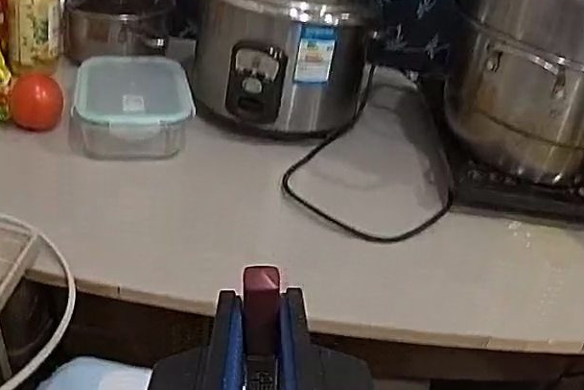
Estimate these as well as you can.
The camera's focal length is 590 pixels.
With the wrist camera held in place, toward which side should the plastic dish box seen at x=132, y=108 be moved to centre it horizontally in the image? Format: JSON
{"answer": "right"}
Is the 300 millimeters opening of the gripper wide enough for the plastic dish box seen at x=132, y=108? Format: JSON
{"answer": true}
